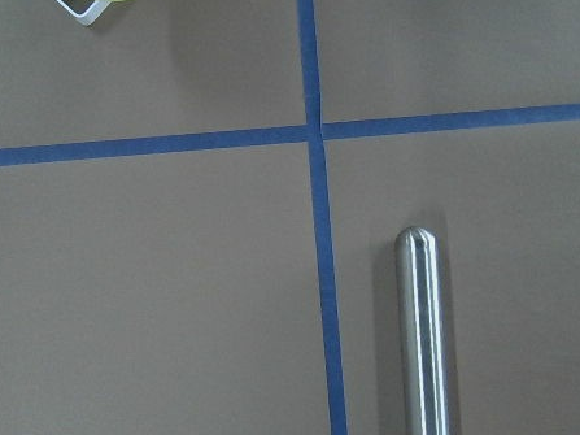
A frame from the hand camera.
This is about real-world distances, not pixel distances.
distance between the point at (489, 323) and the point at (171, 336) = 19.1 cm.
camera depth of the steel rod located at (426, 379) = 35.2 cm.
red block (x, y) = Not visible.
